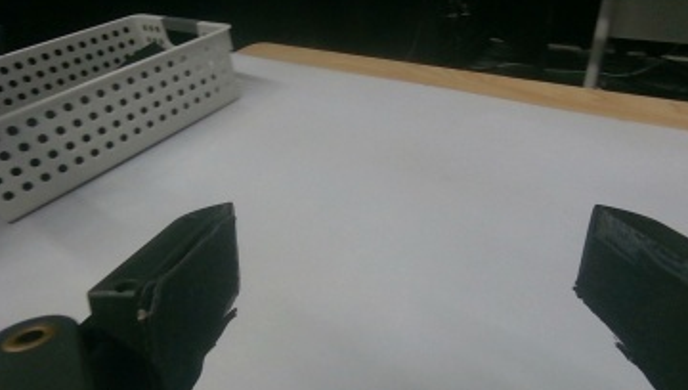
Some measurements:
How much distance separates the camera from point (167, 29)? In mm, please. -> It's 551 millimetres away.
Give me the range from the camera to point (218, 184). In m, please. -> Around 0.375 metres.
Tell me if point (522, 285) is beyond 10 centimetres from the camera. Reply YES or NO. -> YES
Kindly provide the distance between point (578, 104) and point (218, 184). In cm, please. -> 37.6 centimetres
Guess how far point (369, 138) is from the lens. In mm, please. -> Somewhere near 398 millimetres.
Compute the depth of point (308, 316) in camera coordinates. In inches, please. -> About 9.8 inches from the camera.
